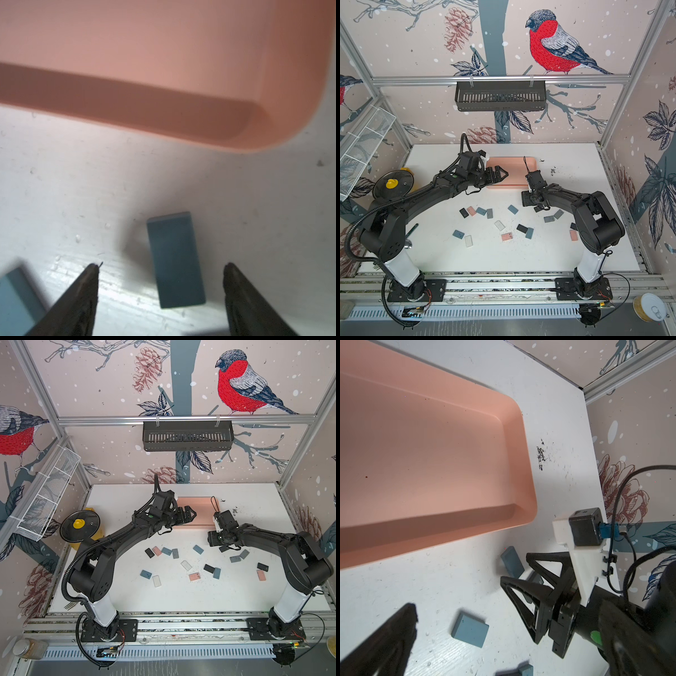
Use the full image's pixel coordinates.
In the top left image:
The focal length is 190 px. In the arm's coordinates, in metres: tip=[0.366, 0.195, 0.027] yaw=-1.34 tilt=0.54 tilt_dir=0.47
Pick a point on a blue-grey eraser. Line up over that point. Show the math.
Blue-grey eraser: at (174, 258)
Going straight down, the gripper lands at: (164, 267)
Gap right in the picture ≈ 0.006 m
Gap up in the picture ≈ 0.005 m
Picture right, in the arm's axes = (cos(yaw), sin(yaw)) = (cos(-1.34), sin(-1.34)) = (0.229, -0.973)
Picture up, in the arm's axes = (-sin(yaw), cos(yaw)) = (0.973, 0.229)
Move = gap right × picture right + gap up × picture up = 0.006 × (0.229, -0.973) + 0.005 × (0.973, 0.229) = (0.006, -0.005) m
New position = tip + move = (0.366, 0.195) + (0.006, -0.005) = (0.372, 0.190) m
Length of the move = √(0.006² + (-0.005)²) = 0.008 m
Lined up to begin with (within 0.02 m)? 0.008 < 0.02, so yes
